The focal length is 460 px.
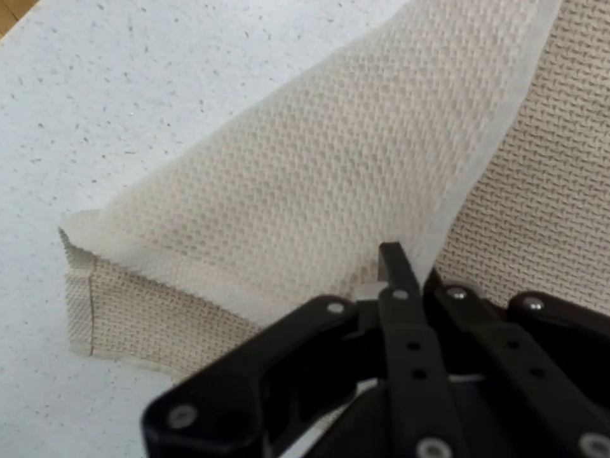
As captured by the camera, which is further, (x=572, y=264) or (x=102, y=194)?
(x=102, y=194)

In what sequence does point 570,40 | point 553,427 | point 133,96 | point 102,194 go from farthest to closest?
point 102,194 > point 133,96 > point 570,40 > point 553,427

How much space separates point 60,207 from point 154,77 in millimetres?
105

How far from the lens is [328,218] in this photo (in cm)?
20.3

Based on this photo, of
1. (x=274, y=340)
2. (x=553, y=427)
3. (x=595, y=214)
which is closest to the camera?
(x=553, y=427)

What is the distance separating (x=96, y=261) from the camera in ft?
0.985

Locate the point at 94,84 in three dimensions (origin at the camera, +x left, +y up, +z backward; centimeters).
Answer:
(11.8, 8.1, -26.3)

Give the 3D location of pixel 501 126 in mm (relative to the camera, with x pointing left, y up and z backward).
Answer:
(-80, 41, -185)

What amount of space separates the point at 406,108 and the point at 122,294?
0.218 metres

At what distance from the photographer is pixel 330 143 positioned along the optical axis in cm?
20.0

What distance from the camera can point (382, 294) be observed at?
0.126 meters

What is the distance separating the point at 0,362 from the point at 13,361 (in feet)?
0.037

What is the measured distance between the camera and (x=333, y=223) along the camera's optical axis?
0.665ft

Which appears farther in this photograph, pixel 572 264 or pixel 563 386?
pixel 572 264

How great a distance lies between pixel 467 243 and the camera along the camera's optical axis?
0.256 meters

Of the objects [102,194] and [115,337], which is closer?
[102,194]

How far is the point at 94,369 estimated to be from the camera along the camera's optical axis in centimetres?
33.1

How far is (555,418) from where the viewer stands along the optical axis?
0.245 ft

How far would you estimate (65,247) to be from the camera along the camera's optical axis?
29.5 centimetres

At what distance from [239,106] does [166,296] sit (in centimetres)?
13.1

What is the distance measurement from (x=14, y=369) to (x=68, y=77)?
21.6 centimetres

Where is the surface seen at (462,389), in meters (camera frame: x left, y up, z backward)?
(-0.032, -0.032, -0.092)

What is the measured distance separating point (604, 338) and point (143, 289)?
0.262 m
